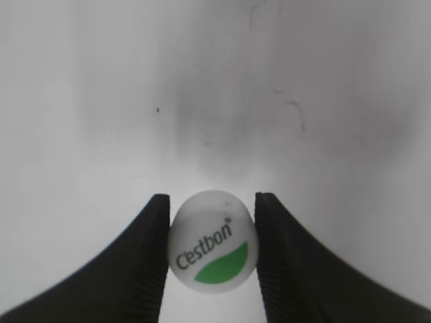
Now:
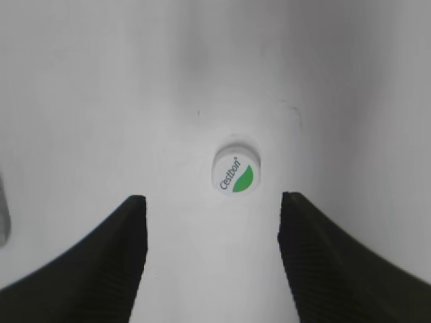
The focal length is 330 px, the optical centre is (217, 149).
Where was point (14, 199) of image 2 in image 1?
out of view
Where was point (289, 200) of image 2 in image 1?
on the gripper
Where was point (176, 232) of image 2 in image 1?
hidden
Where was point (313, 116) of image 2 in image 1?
[326, 115]
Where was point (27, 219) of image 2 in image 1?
out of view
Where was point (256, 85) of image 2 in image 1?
[243, 67]
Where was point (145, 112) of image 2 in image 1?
[74, 105]
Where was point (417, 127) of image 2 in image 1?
out of view
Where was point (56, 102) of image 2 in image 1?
out of view
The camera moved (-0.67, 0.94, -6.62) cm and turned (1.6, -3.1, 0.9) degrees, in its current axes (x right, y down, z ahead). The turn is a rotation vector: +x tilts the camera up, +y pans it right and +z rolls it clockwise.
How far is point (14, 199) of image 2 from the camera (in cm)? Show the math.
Match in image 1: out of view, so can't triangulate
Depth ≈ 24.0 cm
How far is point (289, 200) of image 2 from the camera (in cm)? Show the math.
Match in image 1: it moves with the camera, so can't triangulate
Depth ≈ 11.0 cm
